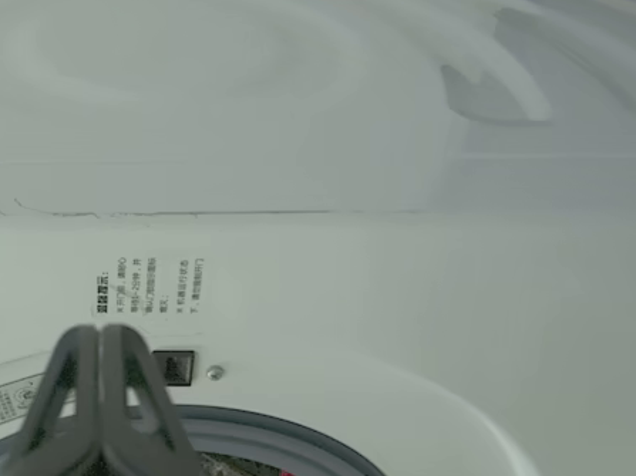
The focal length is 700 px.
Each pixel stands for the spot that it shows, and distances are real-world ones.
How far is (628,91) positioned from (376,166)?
21.6 centimetres

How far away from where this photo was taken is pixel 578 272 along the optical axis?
0.36m

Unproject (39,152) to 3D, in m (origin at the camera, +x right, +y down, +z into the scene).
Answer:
(-0.131, -0.044, 0.323)

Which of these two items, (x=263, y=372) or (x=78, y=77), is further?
(x=78, y=77)

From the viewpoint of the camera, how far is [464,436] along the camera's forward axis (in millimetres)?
430

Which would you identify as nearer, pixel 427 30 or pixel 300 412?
pixel 300 412

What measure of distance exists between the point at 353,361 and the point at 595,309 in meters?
0.11

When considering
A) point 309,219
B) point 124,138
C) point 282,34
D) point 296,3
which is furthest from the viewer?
point 296,3

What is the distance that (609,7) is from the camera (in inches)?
28.68

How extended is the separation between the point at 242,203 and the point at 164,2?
379 mm

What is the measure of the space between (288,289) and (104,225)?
87mm

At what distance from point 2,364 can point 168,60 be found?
0.820ft

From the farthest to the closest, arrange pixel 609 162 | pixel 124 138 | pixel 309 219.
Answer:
pixel 609 162 → pixel 124 138 → pixel 309 219

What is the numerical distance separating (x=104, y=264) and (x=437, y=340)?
16.2 centimetres

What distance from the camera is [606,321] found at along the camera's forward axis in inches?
14.95

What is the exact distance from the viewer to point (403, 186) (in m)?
0.34

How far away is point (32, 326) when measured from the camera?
11.61 inches

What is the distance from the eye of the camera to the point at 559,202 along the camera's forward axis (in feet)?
1.14

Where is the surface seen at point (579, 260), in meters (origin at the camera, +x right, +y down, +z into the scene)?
(0.110, 0.011, 0.356)

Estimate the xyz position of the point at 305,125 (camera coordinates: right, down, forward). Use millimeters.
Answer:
(-9, -59, 390)

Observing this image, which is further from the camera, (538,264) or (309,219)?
(538,264)

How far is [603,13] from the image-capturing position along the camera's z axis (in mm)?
704

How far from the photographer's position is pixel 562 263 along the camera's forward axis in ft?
1.16
